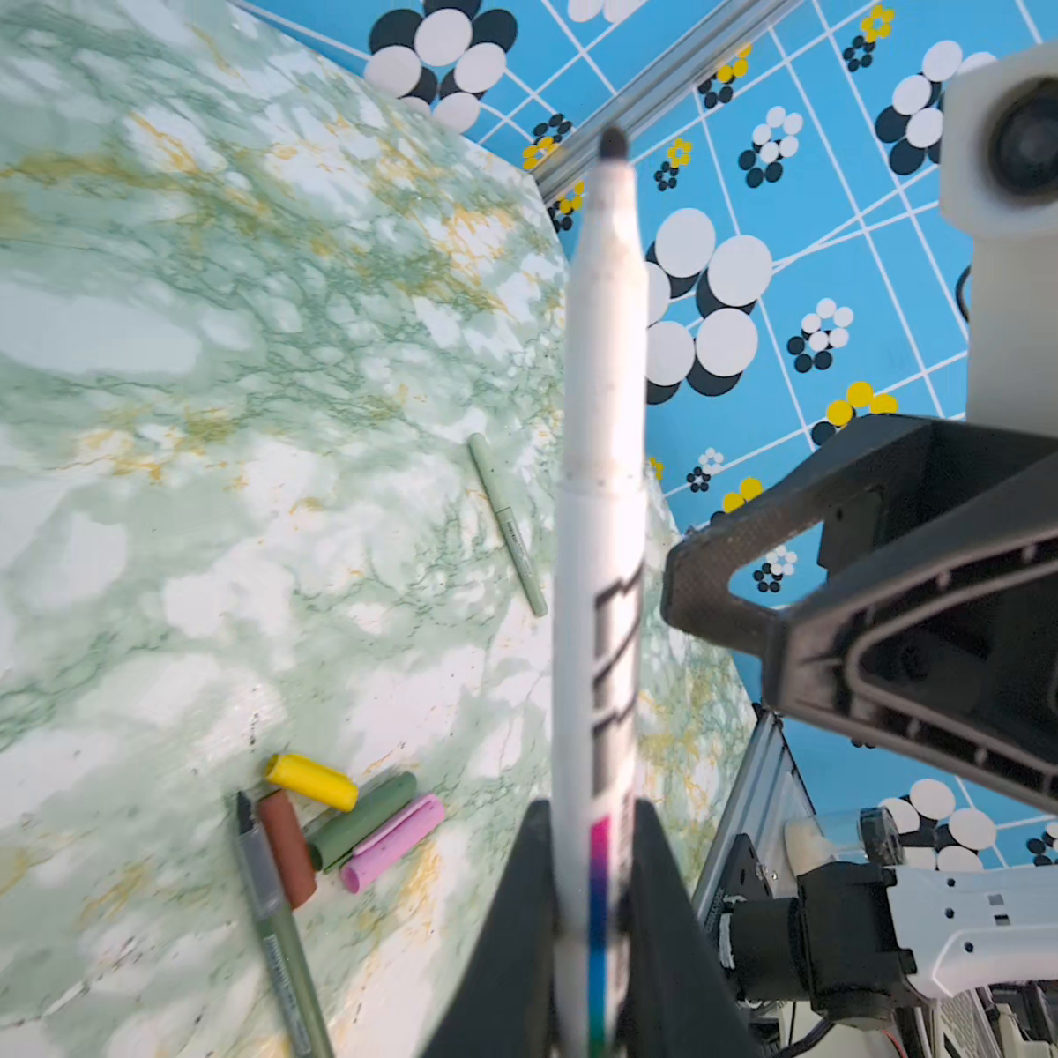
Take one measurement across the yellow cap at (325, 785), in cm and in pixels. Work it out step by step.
Physical size ≈ 4.2 cm
Edge pixels: (268, 763), (357, 798)
Size in pixels = √((357 - 268)² + (798 - 763)²) = 96 px
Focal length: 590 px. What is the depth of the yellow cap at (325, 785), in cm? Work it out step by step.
Distance = focal length · physical size / size in pixels = 590 · 4.2 / 96 = 25.8 cm
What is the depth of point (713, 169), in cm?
72.5
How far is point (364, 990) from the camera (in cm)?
25.6
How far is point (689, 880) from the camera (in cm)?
48.8
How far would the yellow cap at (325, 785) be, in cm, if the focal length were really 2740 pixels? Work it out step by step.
Distance = focal length · physical size / size in pixels = 2740 · 4.2 / 96 = 119.9 cm
